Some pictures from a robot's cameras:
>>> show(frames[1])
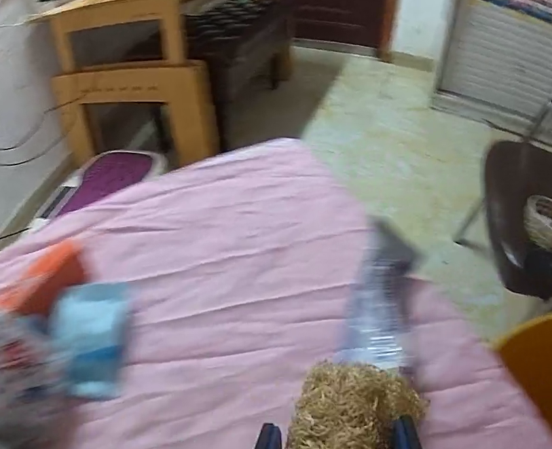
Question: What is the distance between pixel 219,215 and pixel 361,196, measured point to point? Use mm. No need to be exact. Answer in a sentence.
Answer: I'd say 1242 mm.

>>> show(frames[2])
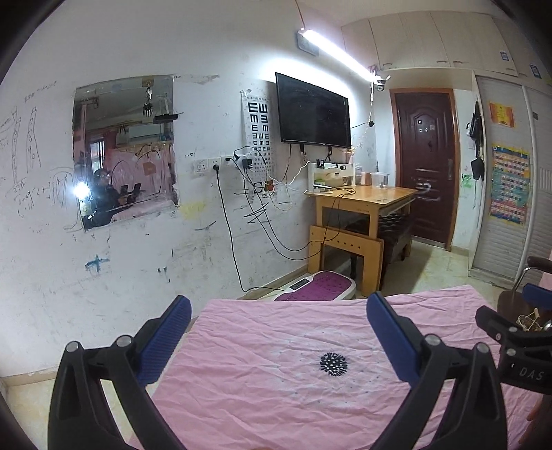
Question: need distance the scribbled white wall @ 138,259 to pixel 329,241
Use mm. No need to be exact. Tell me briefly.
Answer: ~1369 mm

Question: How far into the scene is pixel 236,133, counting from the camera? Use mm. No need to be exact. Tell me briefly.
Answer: 1199 mm or so.

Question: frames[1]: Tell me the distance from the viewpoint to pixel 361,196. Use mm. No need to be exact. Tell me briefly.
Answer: Somewhere near 1494 mm.

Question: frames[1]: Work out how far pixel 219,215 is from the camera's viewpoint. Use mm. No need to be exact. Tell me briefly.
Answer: Depth: 306 mm.

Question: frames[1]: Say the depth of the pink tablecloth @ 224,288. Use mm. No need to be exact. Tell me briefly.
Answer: Looks like 257 mm.

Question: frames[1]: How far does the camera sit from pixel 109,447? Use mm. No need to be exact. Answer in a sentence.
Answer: Its depth is about 184 mm.

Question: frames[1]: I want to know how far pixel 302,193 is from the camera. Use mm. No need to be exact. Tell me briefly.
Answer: 323 mm from the camera.

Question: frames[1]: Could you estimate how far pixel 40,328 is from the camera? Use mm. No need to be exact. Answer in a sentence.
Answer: Its depth is about 224 mm.

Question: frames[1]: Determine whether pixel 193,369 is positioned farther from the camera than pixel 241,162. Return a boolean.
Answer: false

